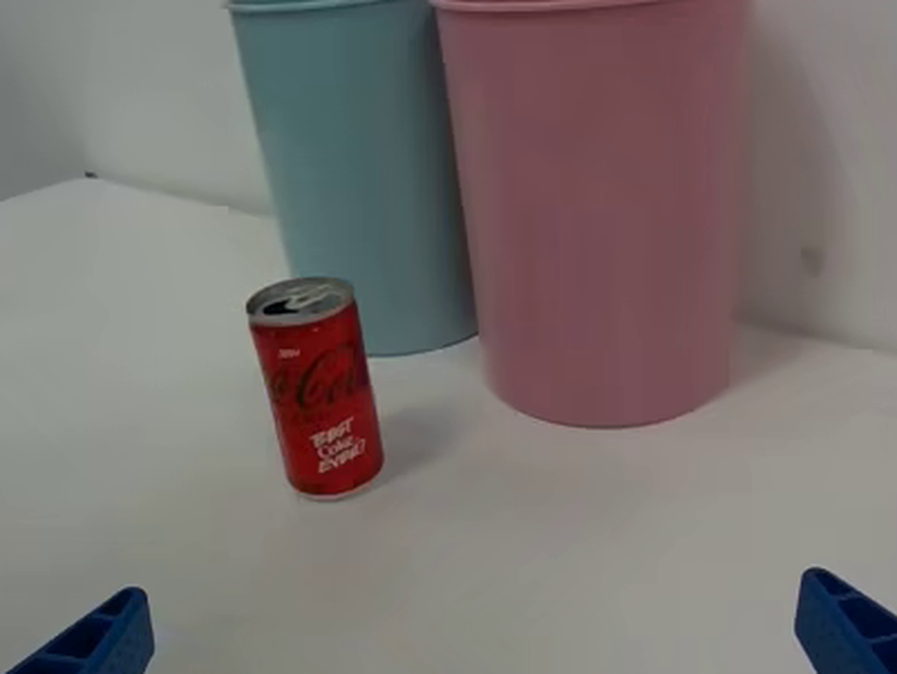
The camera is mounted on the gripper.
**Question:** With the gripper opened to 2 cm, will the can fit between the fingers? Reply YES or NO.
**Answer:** NO

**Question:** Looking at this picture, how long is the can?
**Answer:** 10.9 cm

